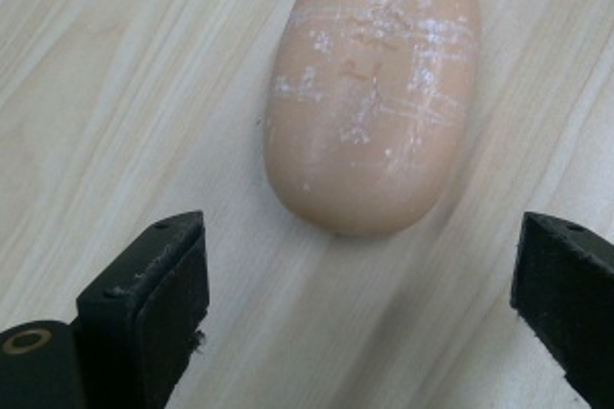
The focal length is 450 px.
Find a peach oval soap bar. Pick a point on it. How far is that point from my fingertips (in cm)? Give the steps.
Where the fingertips would meet: pixel (360, 241), depth ≈ 11.4 cm
Peach oval soap bar: pixel (374, 62), depth ≈ 12.0 cm
Ahead = object depth - fingertip depth = 12.0 - 11.4 = 0.6 cm
Right of the fingertips ≈ 0.4 cm
Down from the fingertips ≈ -4.8 cm
Straight-line distance = sqrt(ahead^2 + right^2 + down^2) = sqrt(0.6^2 + 0.4^2 + (-4.8)^2) = 4.9 cm
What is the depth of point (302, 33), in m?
0.13
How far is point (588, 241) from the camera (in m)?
0.08
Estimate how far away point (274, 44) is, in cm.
15.5
